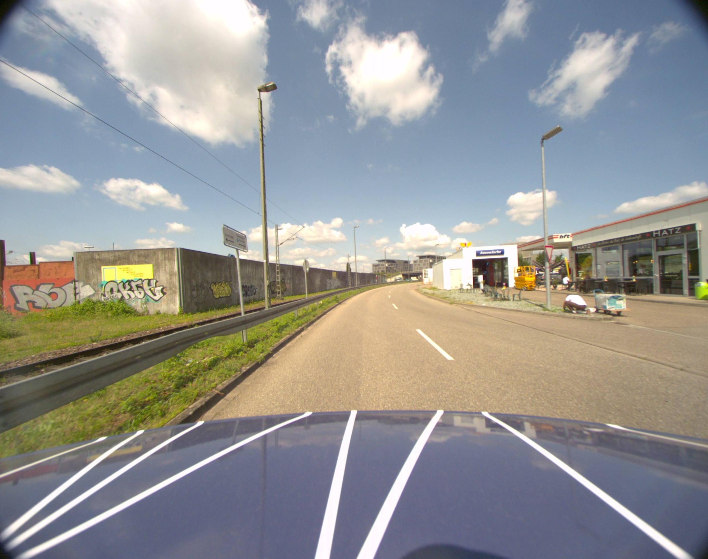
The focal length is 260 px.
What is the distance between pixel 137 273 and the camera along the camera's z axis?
1505cm

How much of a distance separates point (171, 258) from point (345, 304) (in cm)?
1072

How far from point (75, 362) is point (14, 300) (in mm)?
16054

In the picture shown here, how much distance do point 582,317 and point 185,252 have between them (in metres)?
19.9

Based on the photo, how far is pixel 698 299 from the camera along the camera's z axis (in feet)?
35.6

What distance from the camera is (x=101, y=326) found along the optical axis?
40.3 feet

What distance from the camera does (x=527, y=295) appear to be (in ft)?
59.8

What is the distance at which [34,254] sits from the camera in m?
20.7

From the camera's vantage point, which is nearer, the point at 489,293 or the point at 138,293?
the point at 138,293

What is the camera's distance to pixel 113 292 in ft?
49.4

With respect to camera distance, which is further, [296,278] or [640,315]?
[296,278]

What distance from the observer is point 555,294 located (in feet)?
58.1

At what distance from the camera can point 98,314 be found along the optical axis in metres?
14.2

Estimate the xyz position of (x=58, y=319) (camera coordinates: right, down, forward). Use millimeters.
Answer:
(-15681, 2104, 13554)

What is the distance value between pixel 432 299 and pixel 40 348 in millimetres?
19375

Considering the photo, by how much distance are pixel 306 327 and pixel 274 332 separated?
1327mm

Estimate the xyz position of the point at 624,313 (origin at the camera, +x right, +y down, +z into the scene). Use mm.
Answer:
(9501, 1189, 8893)

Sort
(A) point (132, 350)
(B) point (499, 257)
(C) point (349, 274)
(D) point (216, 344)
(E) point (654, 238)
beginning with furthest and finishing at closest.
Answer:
(C) point (349, 274)
(B) point (499, 257)
(E) point (654, 238)
(A) point (132, 350)
(D) point (216, 344)

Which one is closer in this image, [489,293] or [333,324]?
[333,324]

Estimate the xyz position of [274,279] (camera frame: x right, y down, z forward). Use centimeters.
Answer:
(-889, 3, 2859)

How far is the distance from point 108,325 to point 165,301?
277cm

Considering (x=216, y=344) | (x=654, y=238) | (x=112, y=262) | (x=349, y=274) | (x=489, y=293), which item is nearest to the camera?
(x=216, y=344)

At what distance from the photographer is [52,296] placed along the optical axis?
15.1 m
